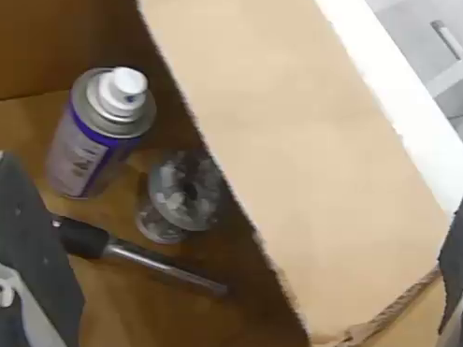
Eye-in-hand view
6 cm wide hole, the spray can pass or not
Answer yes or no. yes
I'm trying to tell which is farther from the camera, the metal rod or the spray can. the metal rod
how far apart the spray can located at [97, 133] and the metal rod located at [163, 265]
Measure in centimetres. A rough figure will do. about 11 cm
